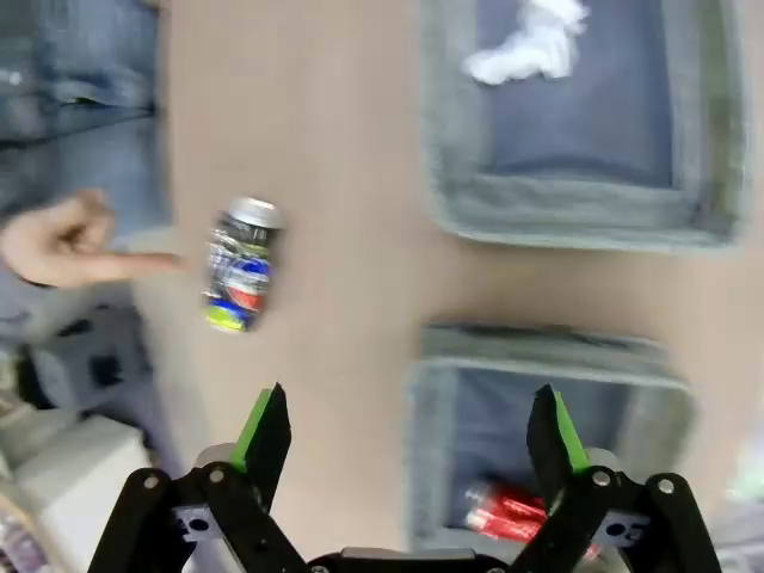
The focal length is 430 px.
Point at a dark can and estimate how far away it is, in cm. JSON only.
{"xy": [245, 232], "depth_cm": 33.9}
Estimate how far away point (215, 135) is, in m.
0.370
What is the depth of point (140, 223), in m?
0.487
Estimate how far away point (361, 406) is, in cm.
41.3
